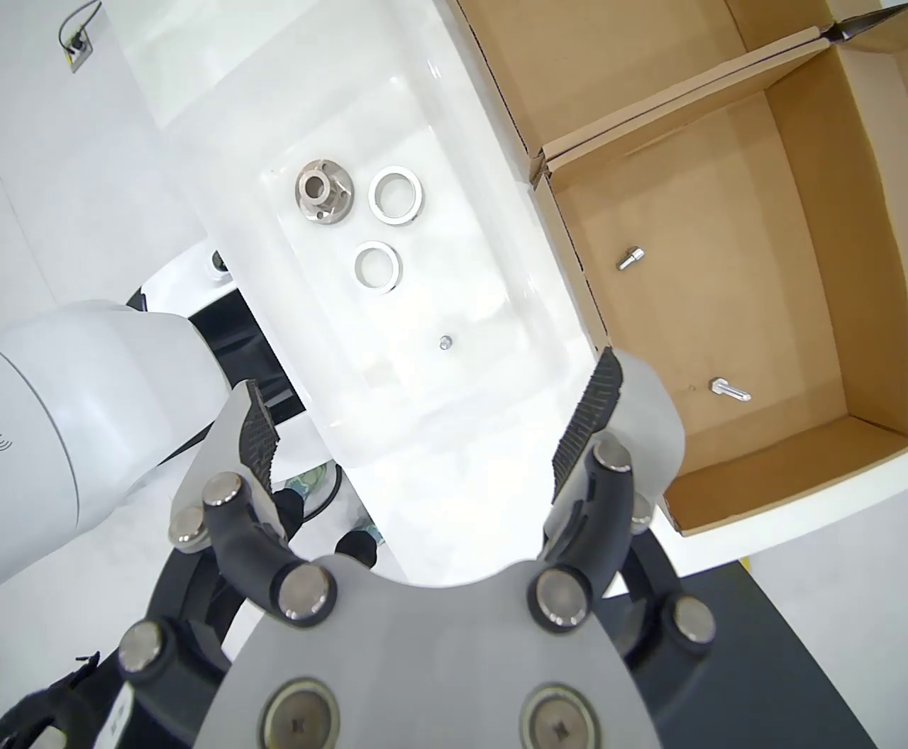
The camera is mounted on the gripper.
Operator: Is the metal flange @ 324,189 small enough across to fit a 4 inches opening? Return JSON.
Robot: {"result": true}
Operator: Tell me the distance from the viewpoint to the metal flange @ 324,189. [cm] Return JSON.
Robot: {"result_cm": 29.7}
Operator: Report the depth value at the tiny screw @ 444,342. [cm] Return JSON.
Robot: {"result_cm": 33.6}
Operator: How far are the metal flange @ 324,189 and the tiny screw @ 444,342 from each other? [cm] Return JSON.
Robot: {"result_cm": 17.4}
